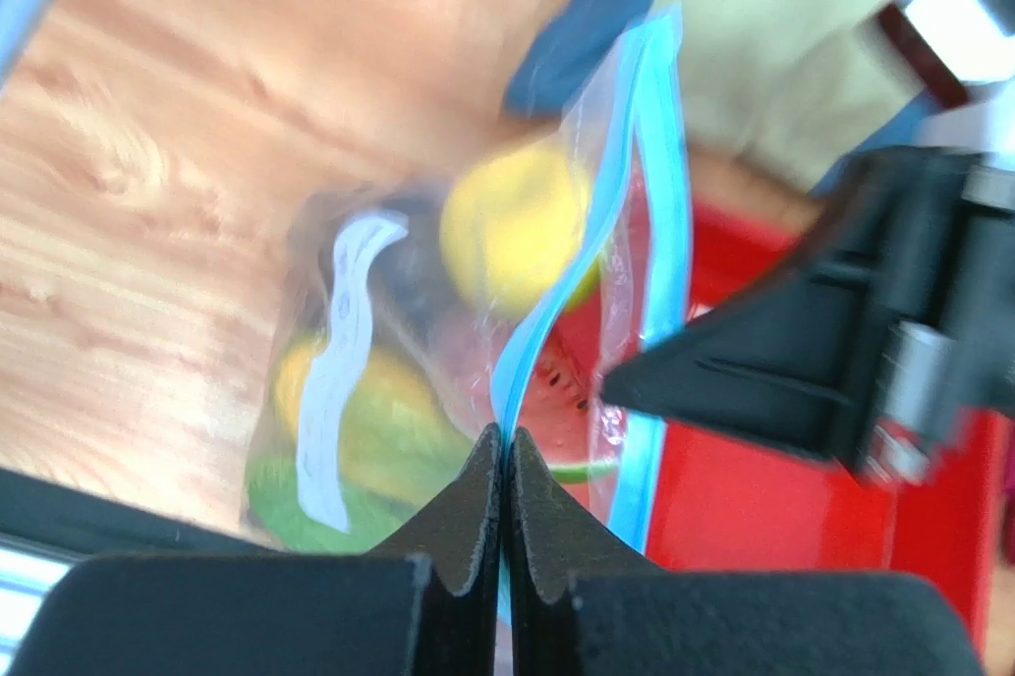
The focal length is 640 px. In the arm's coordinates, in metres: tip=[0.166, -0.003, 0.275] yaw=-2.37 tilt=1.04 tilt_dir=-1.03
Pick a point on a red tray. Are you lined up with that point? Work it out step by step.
Red tray: at (774, 517)
Where the gripper would land if it went straight down: (354, 439)
Offset right in the picture ≈ 0.330 m
Offset up in the picture ≈ -0.058 m
Picture right, in the arm's axes = (cos(yaw), sin(yaw)) = (cos(-2.37), sin(-2.37)) = (-0.717, -0.697)
Picture up, in the arm's axes = (-sin(yaw), cos(yaw)) = (0.697, -0.717)
Move = offset right · picture right + offset up · picture up = 0.330 · (-0.717, -0.697) + (-0.058) · (0.697, -0.717) = (-0.277, -0.188) m
New position = tip + move = (0.166, -0.003) + (-0.277, -0.188) = (-0.111, -0.191) m
Distance to move = √((-0.277)² + (-0.188)²) = 0.335 m
Lined up (within 0.02 m)? 0.335 ≥ 0.02, so no
